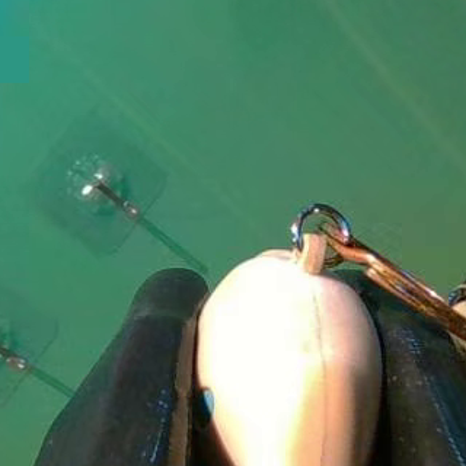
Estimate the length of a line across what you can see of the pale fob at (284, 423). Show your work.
Actual size ~ 1.8 cm
Edges: (211, 423), (374, 423)
Size in pixels = 374 - 211 = 163 px
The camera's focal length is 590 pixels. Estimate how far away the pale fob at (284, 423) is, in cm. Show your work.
Depth = focal length * actual size / size in pixels = 590 * 1.8 / 163 = 6.5 cm
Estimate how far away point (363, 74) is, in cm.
35.8
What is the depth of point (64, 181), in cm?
29.6
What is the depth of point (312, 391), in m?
0.064
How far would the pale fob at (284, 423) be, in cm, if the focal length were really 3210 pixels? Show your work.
Depth = focal length * actual size / size in pixels = 3210 * 1.8 / 163 = 35.4 cm
